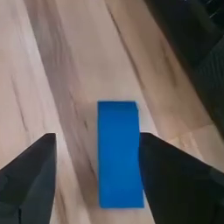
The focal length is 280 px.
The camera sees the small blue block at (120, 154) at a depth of 12.8cm.
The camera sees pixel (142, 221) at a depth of 13.2cm.
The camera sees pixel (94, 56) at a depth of 15.2cm.
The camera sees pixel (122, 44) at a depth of 15.6cm.
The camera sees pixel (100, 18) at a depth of 15.9cm.
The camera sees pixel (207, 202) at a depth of 6.6cm.
